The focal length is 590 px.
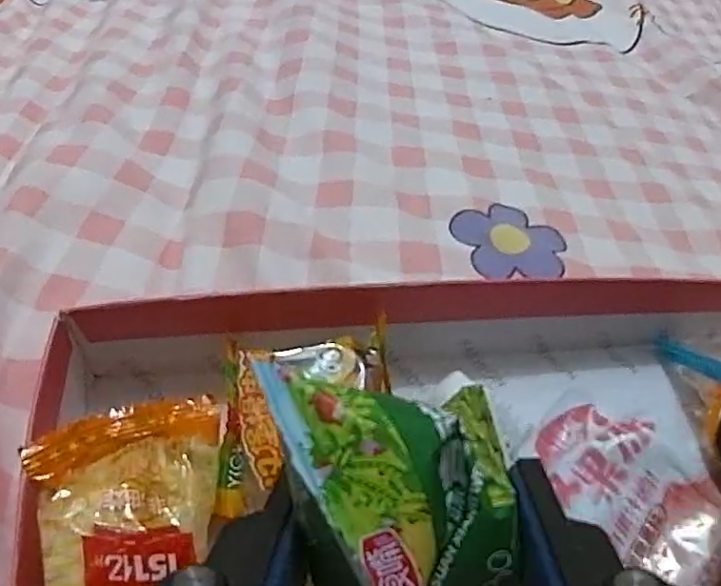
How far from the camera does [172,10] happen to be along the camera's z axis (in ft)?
1.21

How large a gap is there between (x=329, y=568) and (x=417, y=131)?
0.25 m

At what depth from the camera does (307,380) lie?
0.10 metres

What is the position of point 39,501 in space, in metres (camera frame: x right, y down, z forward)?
(-0.074, 0.046, 0.113)

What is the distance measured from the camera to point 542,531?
8.6 cm

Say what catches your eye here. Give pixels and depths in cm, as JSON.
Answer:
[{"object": "green snack bag", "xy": [395, 510], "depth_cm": 9.0}, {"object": "red-rimmed tray", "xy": [433, 295], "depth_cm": 16.8}, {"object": "yellow noodle pack", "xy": [129, 510], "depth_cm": 11.5}]

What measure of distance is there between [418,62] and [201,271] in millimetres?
235

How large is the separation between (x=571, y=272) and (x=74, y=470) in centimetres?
19.8

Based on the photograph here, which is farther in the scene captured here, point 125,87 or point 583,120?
point 583,120

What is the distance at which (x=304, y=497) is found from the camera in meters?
0.09

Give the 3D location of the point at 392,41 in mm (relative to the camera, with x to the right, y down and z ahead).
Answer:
(20, -175, 379)

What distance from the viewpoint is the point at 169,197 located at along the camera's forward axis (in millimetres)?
236

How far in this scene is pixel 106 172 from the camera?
0.23m

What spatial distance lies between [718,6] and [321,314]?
73.2cm

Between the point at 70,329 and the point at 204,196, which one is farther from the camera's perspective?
the point at 204,196

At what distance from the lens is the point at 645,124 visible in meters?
0.35

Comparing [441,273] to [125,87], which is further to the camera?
[125,87]

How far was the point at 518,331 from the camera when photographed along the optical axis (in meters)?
0.18
